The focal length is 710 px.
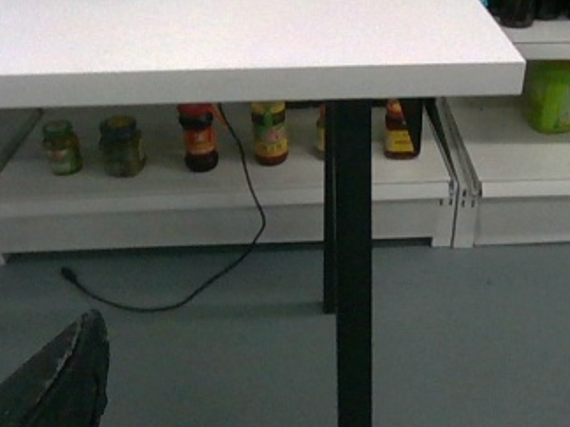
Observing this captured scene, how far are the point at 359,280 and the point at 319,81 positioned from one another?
0.361 metres

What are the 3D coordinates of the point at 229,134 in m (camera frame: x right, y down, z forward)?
(-0.124, -0.183, 1.612)

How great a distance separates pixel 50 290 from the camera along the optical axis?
4.867 feet

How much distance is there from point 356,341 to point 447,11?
0.403 m

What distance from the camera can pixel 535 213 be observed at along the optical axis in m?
1.464

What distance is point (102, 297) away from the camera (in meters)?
1.454

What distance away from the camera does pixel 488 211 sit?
146.4 centimetres

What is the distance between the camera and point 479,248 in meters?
1.534

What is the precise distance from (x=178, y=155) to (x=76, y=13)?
3.458ft

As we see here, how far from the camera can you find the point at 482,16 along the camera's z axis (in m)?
0.489

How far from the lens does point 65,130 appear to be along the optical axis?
1.482m

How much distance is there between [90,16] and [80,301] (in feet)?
3.391

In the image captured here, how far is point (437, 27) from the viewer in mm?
473

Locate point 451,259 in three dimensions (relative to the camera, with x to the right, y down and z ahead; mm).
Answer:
(360, 98, 1510)

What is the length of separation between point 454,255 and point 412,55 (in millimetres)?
1137

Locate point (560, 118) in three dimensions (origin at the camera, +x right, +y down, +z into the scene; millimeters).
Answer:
(624, -215, 1545)

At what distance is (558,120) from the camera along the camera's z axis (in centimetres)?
154.8
